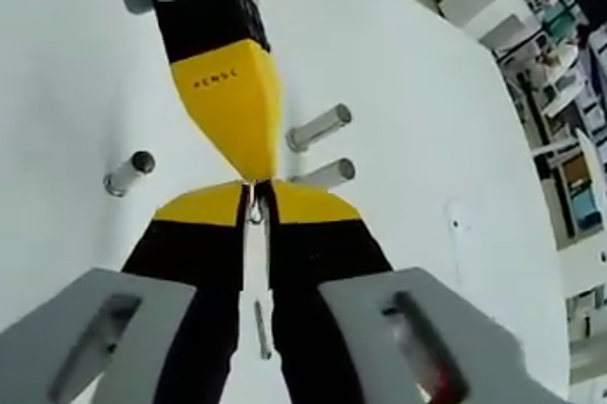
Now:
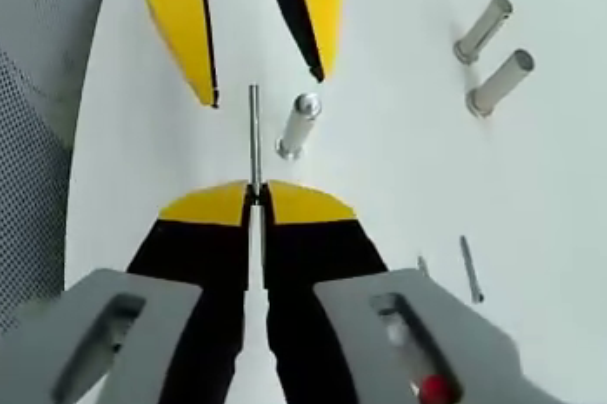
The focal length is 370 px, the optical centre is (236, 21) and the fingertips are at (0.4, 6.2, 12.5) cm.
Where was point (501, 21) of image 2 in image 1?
[337, 127]
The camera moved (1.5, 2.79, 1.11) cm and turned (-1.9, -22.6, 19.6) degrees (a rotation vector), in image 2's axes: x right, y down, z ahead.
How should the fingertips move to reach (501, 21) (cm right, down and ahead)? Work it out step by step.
In image 1: (337, 127)
Lens distortion: too large to triangulate
Estimated depth ~ 22.8 cm
Right of the camera ~ 20.1 cm
Down from the camera ~ 0.0 cm
Offset = (right, down, depth) - fingertips = (20.1, 0.0, 22.8) - (0.4, 6.2, 12.5) = (19.7, -6.2, 10.3) cm
Would closing now pinch that exact spot? no
